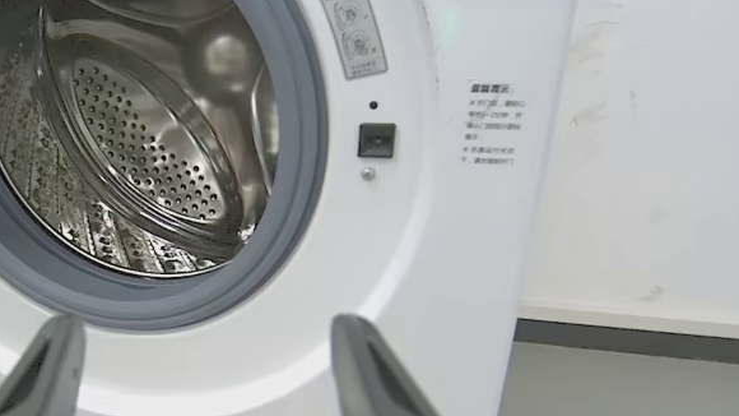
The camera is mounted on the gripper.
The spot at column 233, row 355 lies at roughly 489 mm from the camera.
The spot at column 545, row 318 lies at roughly 1094 mm from the camera.
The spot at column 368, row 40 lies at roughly 402 mm from the camera.
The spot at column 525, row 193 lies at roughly 407 mm from the camera.
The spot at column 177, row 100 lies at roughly 802 mm from the camera.
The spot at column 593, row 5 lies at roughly 931 mm from the camera.
